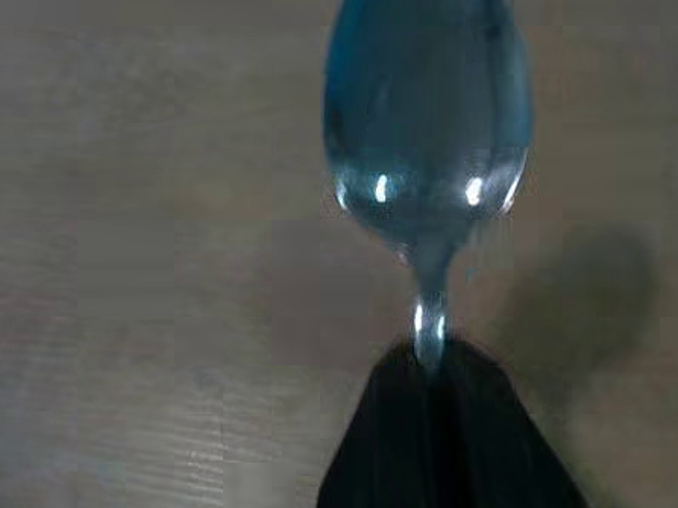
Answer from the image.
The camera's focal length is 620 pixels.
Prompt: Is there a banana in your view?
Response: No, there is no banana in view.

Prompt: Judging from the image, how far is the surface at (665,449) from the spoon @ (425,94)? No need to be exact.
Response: Around 9 centimeters.

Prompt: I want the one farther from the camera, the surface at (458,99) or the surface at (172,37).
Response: The surface at (172,37).

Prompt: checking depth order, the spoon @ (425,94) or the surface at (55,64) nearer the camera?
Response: The spoon @ (425,94).

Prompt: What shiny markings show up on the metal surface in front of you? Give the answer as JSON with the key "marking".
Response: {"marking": "bright white light reflections"}

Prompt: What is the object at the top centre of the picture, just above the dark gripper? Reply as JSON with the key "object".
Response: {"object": "spoon"}

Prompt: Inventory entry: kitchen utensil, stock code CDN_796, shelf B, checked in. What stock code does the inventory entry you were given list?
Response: CDN_796

